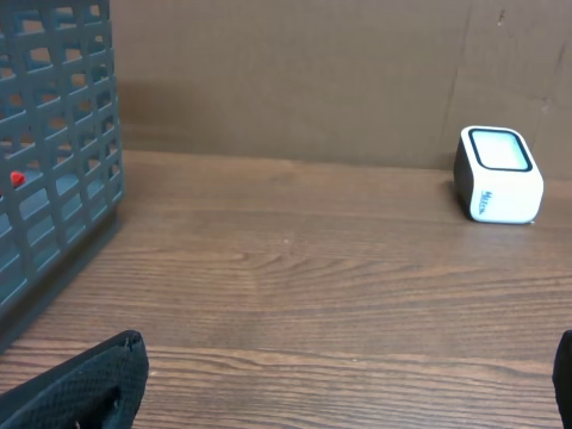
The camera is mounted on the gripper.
[request] Tell me how much farther the gripper must advance to line up with the basket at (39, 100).
Options: 210 mm | 485 mm | 737 mm | 319 mm
[reply] 210 mm
[request] Compute the lateral displacement of the basket from the center of the fingertips.
Options: right 217 mm | left 217 mm
[reply] left 217 mm
[request] How much higher or lower than the tool line is the basket, as seen by the wrist camera?
Options: down 26 mm | up 26 mm
[reply] up 26 mm
